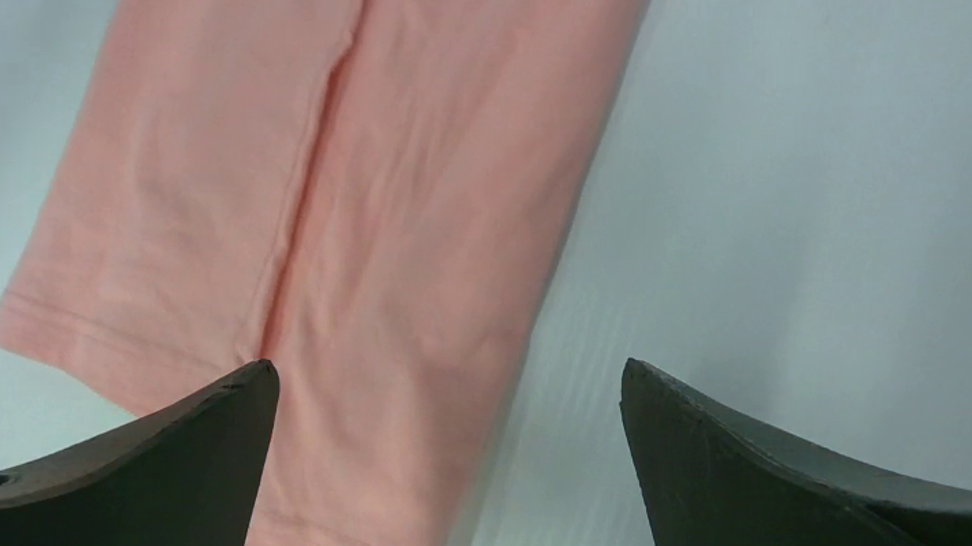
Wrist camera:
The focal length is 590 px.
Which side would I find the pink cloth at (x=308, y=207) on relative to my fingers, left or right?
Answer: left
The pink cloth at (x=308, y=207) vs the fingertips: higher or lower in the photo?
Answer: higher
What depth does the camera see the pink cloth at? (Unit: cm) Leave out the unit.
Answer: 23.3
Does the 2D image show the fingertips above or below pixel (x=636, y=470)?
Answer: above
